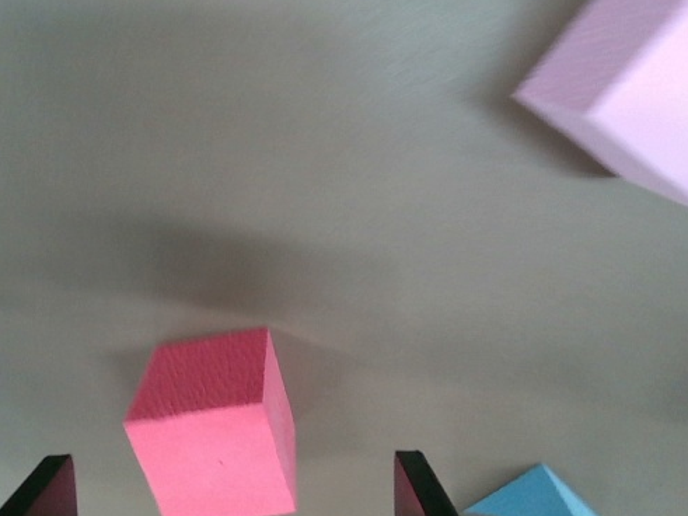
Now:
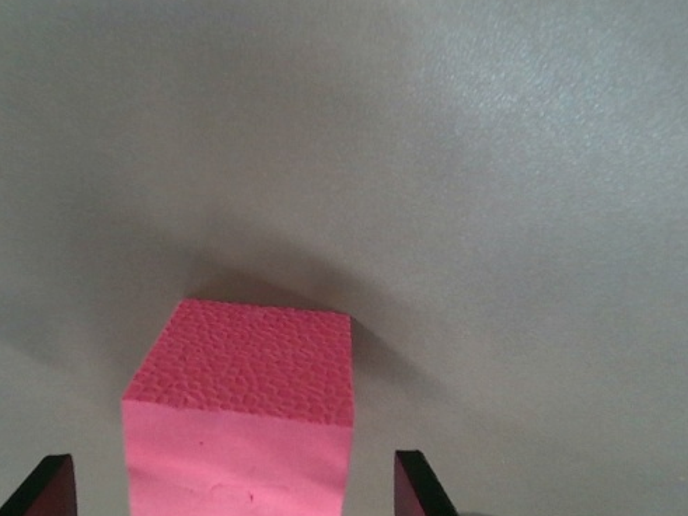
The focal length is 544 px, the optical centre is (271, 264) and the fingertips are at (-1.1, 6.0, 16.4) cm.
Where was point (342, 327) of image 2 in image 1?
[262, 338]
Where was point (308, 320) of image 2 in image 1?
[240, 339]
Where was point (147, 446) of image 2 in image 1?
[147, 447]
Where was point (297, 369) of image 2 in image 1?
[231, 375]
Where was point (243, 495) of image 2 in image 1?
[216, 463]
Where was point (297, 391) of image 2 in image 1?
[230, 390]
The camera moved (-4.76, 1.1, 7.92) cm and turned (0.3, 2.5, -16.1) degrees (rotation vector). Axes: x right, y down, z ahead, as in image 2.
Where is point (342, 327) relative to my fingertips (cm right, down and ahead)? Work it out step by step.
In image 1: (262, 338)
Lens distortion: small
With the camera's turn undone = (262, 338) rotated by (-0.3, -2.5, 16.1) degrees = (218, 332)
Parallax in x = 218 - 342 = -124 px
Pixels from centre = 218 - 271 = -53 px
Depth = (focal length * move right - pixels from centre * move ahead) / parallax = (544 * (-4.76) - (-53) * 7.92) / (-124) = (-2589.44 - (-419.76)) / (-124) = -2169.68 / (-124) = 17.5 cm
Right of the camera = (x - centre x) * depth / focal length = (342 - 271) * 17.5 / 544 = 2.3 cm
Down from the camera = (y - centre y) * depth / focal length = (327 - 264) * 17.5 / 544 = 2.0 cm
From the fingertips = (right, down, depth) - fingertips = (2.3, 2.0, 17.5) - (-1.1, 6.0, 16.4) = (3.4, -4.0, 1.1) cm
Would closing now pinch that exact spot? no
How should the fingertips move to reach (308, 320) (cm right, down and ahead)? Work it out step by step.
In image 1: (240, 339)
Lens distortion: small
With the camera's turn undone = (240, 339) rotated by (-0.3, -2.5, 16.1) degrees = (196, 327)
Parallax in x = 196 - 308 = -112 px
Pixels from centre = 196 - 271 = -75 px
Depth = (focal length * move right - pixels from centre * move ahead) / parallax = (544 * (-4.76) - (-75) * 7.92) / (-112) = (-2589.44 - (-594)) / (-112) = -1995.44 / (-112) = 17.8 cm
Right of the camera = (x - centre x) * depth / focal length = (308 - 271) * 17.8 / 544 = 1.2 cm
Down from the camera = (y - centre y) * depth / focal length = (320 - 264) * 17.8 / 544 = 1.8 cm
From the fingertips = (right, down, depth) - fingertips = (1.2, 1.8, 17.8) - (-1.1, 6.0, 16.4) = (2.3, -4.2, 1.4) cm
Would closing now pinch that exact spot? no
